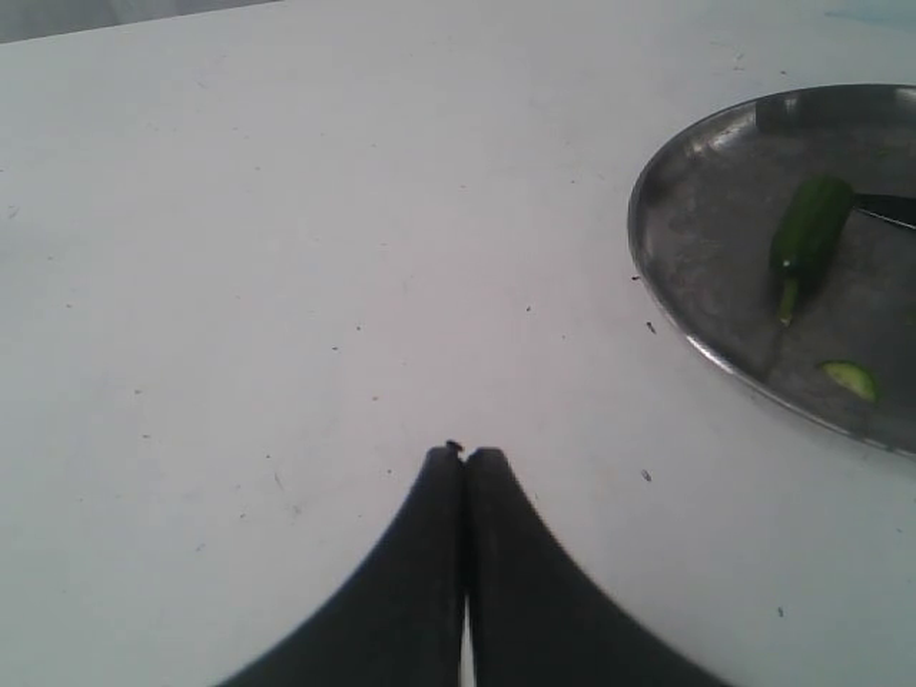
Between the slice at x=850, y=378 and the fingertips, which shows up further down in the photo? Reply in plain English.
In the photo, the fingertips appear further down.
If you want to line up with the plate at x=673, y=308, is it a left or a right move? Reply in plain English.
Compared with the jaws, the plate at x=673, y=308 is off to the right.
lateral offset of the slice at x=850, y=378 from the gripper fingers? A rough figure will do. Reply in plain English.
Centering the tool tip on the slice at x=850, y=378 calls for a sideways translation of 15 centimeters to the right.
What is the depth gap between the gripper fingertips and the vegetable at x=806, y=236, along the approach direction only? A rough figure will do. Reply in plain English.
Depth-wise, along the approach, the vegetable at x=806, y=236 lies in front of the fingers by 20 centimeters.
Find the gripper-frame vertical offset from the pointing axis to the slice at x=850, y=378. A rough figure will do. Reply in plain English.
The gripper's vertical error to the slice at x=850, y=378, expressed in its own frame, is 5 centimeters down.
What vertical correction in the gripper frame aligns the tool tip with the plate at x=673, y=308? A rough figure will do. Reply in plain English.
The TCP, moving up or down in the tool frame to center on the plate at x=673, y=308, needs to go 3 centimeters down.
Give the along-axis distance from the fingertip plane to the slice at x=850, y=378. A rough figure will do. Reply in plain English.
Depth-wise, along the approach, the slice at x=850, y=378 lies in front of the fingers by 14 centimeters.
